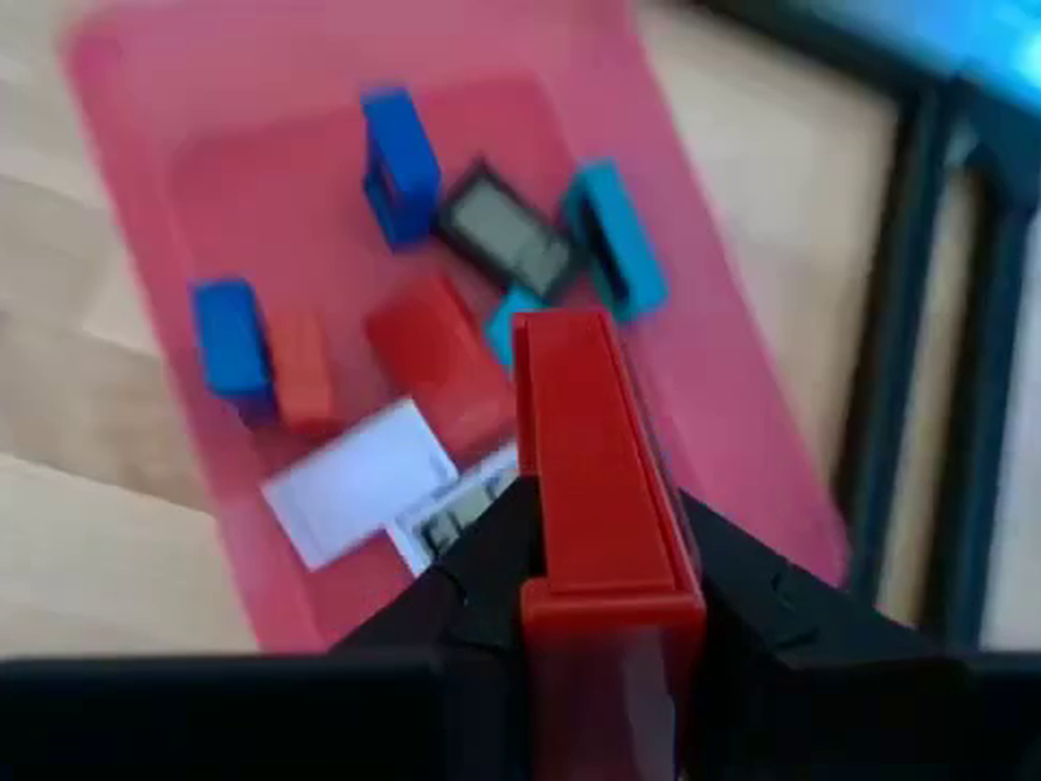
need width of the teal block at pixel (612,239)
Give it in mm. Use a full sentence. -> The real width of the teal block at pixel (612,239) is roughly 25mm.
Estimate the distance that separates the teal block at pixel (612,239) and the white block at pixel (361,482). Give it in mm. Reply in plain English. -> Straight-line distance, the teal block at pixel (612,239) to the white block at pixel (361,482): 132mm.
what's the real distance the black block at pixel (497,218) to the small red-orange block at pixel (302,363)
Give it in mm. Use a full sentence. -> The estimated distance from the small red-orange block at pixel (302,363) to the black block at pixel (497,218) is 103mm.
